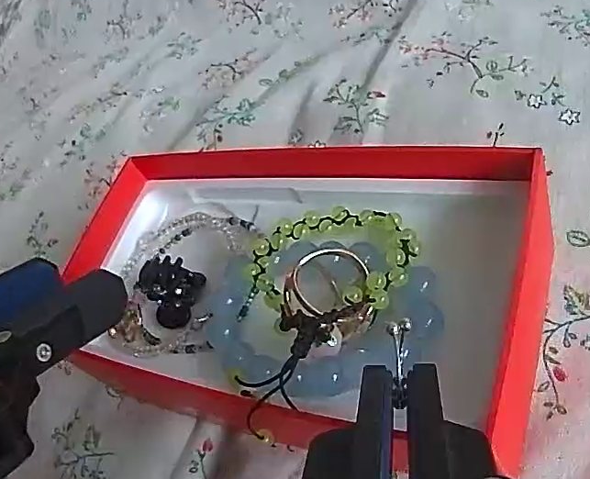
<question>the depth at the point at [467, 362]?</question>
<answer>about 14.6 cm</answer>
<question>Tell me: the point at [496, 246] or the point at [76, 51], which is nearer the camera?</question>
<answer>the point at [496, 246]</answer>
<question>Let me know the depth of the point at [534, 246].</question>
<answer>about 14.7 cm</answer>
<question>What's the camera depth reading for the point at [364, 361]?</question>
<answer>about 15.7 cm</answer>
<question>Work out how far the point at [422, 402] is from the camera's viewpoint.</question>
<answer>about 10.2 cm</answer>
